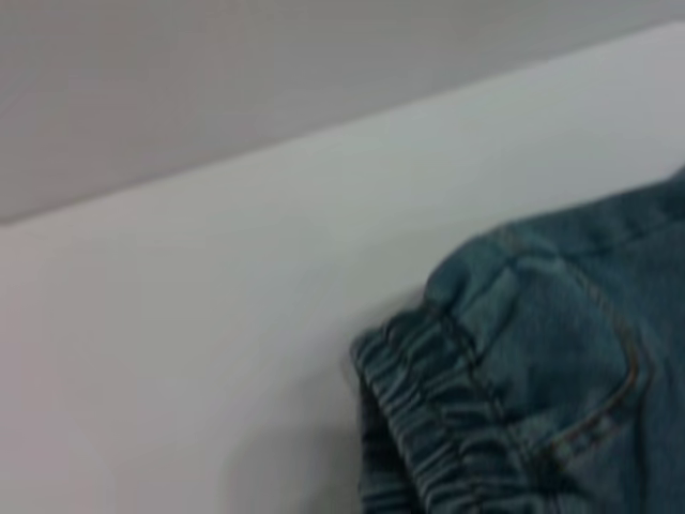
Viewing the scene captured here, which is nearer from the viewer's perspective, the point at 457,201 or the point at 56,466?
the point at 56,466

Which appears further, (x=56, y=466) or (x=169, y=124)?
(x=169, y=124)

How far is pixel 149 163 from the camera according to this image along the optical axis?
413mm

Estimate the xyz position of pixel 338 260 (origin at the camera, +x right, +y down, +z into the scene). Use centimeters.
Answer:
(0.3, 0.1, 36.9)

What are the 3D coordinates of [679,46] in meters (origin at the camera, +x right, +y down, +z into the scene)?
(0.253, -0.156, 0.482)

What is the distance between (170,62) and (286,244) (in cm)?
12.1

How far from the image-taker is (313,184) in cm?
41.1

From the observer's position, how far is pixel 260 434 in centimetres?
30.6

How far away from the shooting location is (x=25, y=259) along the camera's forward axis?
1.251 ft

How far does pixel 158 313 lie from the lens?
35.3 cm

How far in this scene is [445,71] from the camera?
0.46 meters

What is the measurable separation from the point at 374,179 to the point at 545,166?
0.350 feet

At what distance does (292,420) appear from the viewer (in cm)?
30.9

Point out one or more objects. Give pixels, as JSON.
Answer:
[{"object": "waist", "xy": [428, 397]}]

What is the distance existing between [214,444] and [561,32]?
1.238ft

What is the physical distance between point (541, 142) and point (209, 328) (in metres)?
0.24

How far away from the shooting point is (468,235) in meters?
0.38
